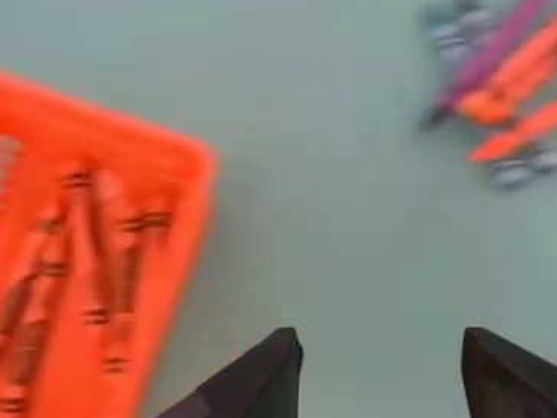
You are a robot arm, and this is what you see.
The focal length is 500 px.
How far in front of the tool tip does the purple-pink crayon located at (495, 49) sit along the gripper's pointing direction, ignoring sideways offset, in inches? Estimated 5.6 inches.
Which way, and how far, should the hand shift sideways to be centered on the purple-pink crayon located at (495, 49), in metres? 0.060 metres right to line up with the purple-pink crayon located at (495, 49).
